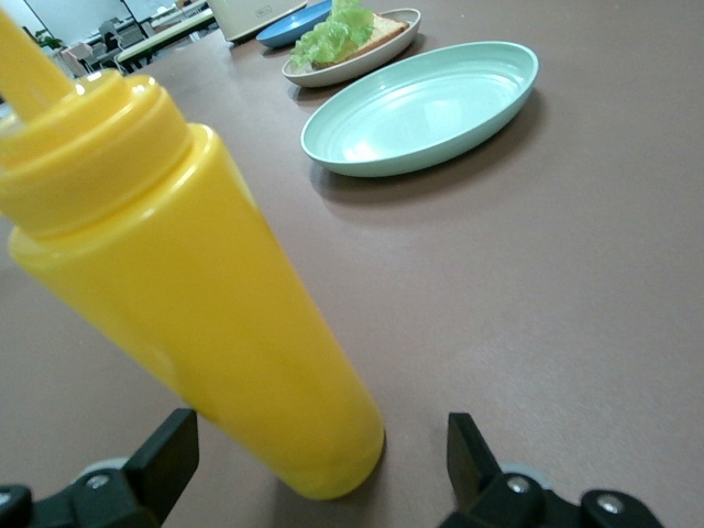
Operator: For this image, is the bottle near (187, 309) less than 12cm away from the camera?
Robot: Yes
Operator: Point (68, 130) is how far from the camera, in centimetres?
Robot: 6.7cm
Operator: What's the distance to point (488, 211) from the camera position, in centimetres?
Robot: 25.1cm
